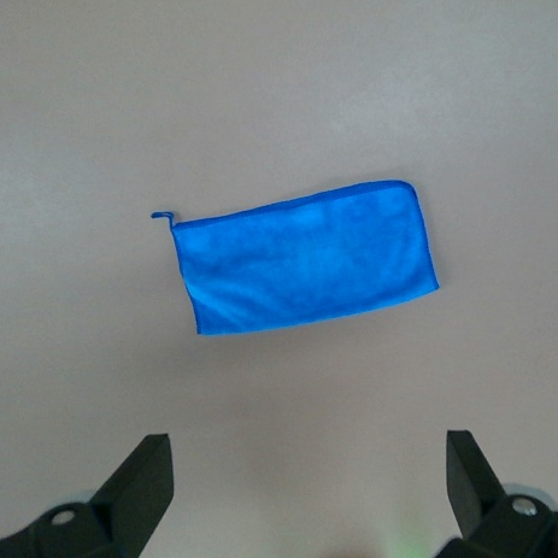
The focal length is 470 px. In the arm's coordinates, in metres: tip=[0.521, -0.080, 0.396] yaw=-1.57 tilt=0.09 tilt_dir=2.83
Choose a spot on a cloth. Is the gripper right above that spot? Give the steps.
Cloth: at (341, 251)
Going straight down, the gripper lands at: (337, 252)
Error right in the picture ≈ 0.005 m
Error up in the picture ≈ 0.001 m
Picture right, in the arm's axes = (cos(yaw), sin(yaw)) = (cos(-1.57), sin(-1.57)) = (0.001, -1.000)
Picture up, in the arm's axes = (-sin(yaw), cos(yaw)) = (1.000, 0.001)
Move = error right * picture right + error up * picture up = 0.005 * (0.001, -1.000) + 0.001 * (1.000, 0.001) = (0.001, -0.005) m
Goal = tip + move = (0.521, -0.080) + (0.001, -0.005) = (0.522, -0.085) m
Distance to move = sqrt(0.001^2 + (-0.005)^2) = 0.005 m
Lined up (within 0.02 m)? 0.005 < 0.02, so yes
